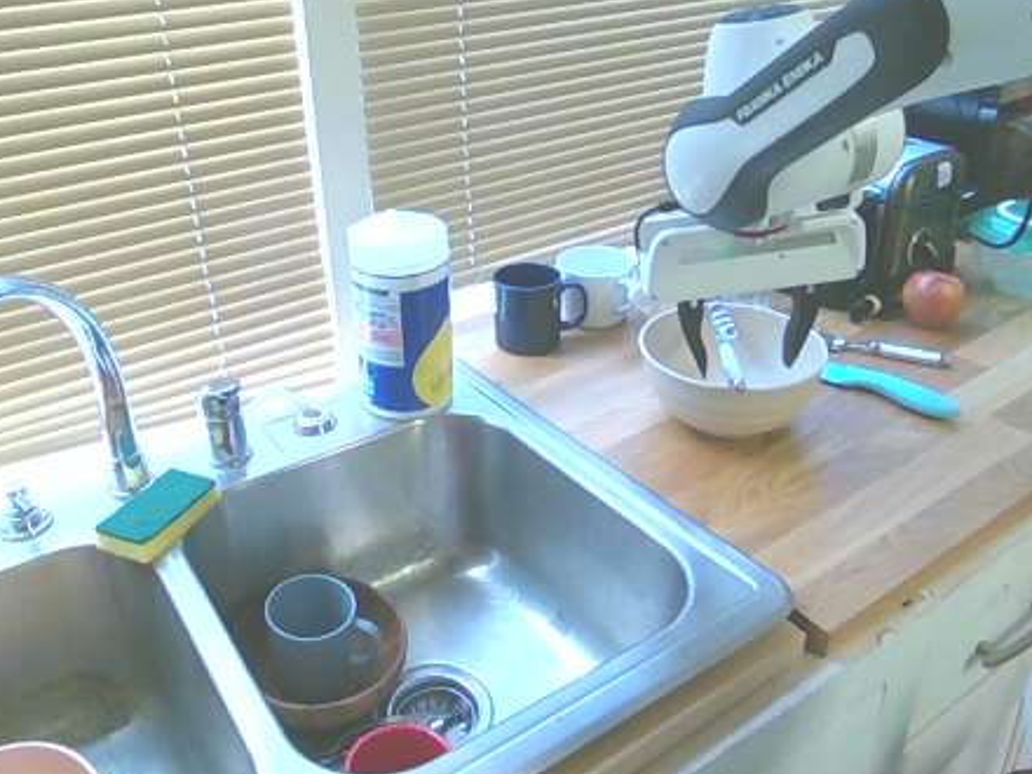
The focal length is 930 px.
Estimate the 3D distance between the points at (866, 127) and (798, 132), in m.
0.120
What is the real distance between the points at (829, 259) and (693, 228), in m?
0.130
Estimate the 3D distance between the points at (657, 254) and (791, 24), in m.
0.221
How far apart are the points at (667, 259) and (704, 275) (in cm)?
4.0
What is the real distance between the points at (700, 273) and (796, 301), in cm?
10.3
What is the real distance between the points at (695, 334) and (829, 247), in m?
0.141
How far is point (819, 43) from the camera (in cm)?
54.0
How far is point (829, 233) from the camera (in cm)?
82.1
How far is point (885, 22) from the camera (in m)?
0.500
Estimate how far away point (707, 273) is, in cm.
83.6
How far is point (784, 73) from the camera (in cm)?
56.8
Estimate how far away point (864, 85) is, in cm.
52.0
